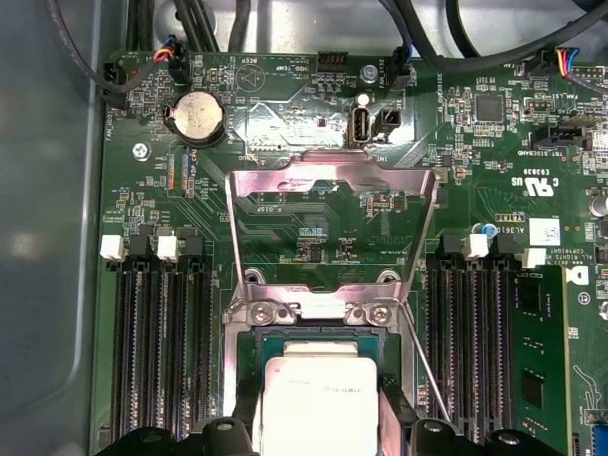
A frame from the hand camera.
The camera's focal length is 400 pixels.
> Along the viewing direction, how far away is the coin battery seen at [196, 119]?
~15.9 cm
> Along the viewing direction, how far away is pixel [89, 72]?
~14.1 cm
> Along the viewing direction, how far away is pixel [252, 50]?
~18.5 cm
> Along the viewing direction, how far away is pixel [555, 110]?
~17.2 cm
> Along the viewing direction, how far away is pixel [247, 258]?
~16.1 cm
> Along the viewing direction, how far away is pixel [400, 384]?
~15.7 cm
